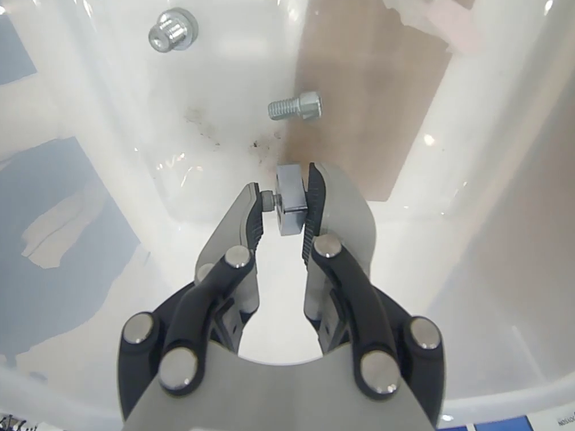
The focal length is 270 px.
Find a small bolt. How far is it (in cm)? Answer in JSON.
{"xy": [306, 106], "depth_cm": 11.5}
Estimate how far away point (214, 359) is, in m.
0.061
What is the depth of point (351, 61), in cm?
10.9
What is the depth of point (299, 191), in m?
0.122
